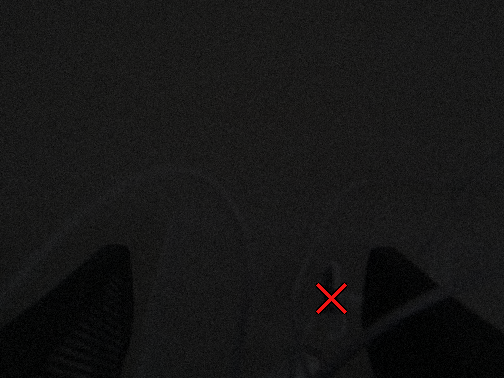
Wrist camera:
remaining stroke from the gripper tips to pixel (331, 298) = 2 inches.
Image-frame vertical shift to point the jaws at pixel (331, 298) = Down.
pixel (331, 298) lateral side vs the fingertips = Right.
